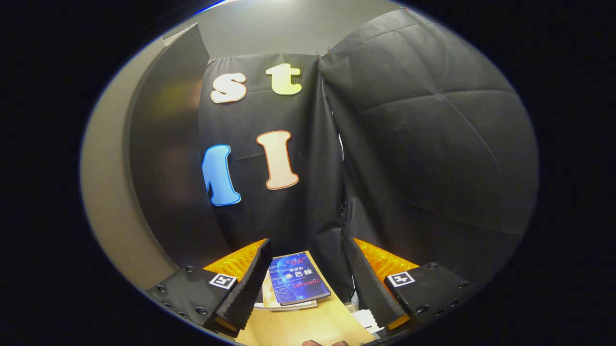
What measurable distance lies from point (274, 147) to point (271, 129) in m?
0.105

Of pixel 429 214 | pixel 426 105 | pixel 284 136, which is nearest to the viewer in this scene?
pixel 426 105

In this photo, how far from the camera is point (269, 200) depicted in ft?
2.421

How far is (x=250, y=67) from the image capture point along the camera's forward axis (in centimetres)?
63.2

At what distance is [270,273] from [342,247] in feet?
1.652

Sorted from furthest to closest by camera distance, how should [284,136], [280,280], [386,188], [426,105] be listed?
[284,136] → [386,188] → [280,280] → [426,105]

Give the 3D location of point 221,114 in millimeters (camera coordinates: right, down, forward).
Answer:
(-424, -340, 600)

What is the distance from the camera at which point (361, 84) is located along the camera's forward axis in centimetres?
48.9

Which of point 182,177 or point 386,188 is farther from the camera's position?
point 386,188

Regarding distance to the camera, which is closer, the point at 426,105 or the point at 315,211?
the point at 426,105

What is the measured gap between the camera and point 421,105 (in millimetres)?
292

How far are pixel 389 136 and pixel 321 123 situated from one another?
1.406 ft

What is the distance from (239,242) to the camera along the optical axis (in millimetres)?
677

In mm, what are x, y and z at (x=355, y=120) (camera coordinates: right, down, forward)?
(200, -274, 599)

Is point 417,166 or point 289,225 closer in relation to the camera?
point 417,166

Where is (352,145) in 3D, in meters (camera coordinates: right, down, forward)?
(0.198, -0.161, 0.669)

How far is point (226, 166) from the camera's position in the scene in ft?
2.014

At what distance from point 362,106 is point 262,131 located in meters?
0.478

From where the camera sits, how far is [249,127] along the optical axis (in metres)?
0.670

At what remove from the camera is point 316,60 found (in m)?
0.755

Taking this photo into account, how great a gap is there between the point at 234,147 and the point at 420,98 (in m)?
0.753

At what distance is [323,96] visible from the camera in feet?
2.514

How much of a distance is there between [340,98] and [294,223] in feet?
2.577
